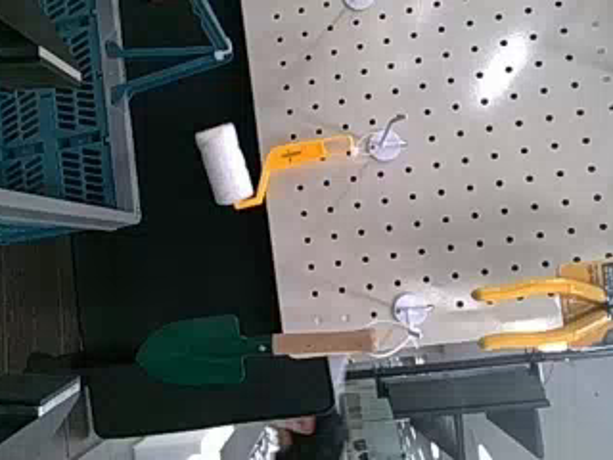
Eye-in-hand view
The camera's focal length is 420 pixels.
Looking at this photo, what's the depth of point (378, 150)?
445 mm
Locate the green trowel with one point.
(198, 351)
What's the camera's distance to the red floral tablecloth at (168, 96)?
not in frame
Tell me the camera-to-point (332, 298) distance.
443 mm
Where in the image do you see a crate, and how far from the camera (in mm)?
(35, 183), 387 mm
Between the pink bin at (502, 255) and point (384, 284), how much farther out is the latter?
not in this picture
